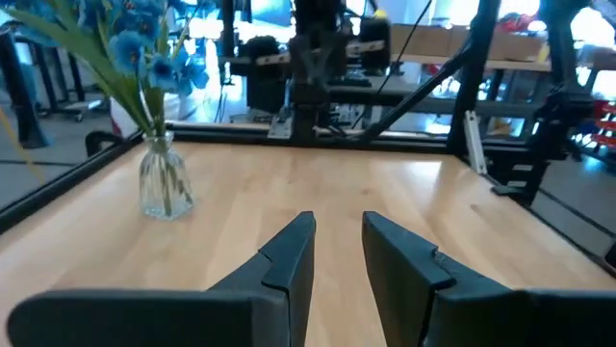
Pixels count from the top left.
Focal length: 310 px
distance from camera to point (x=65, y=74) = 173 inches
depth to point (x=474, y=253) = 16 inches
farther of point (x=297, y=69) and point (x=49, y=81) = point (x=49, y=81)
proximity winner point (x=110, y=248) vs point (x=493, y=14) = point (x=110, y=248)
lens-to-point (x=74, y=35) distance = 13 inches
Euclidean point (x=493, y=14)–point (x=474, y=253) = 21 inches
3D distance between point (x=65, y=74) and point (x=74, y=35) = 211 inches
